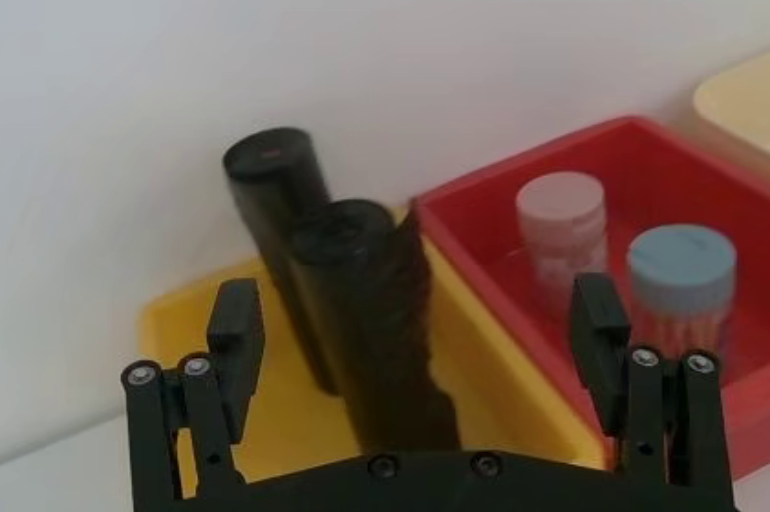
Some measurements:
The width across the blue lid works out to 48 millimeters.
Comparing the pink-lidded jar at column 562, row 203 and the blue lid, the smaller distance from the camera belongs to the blue lid.
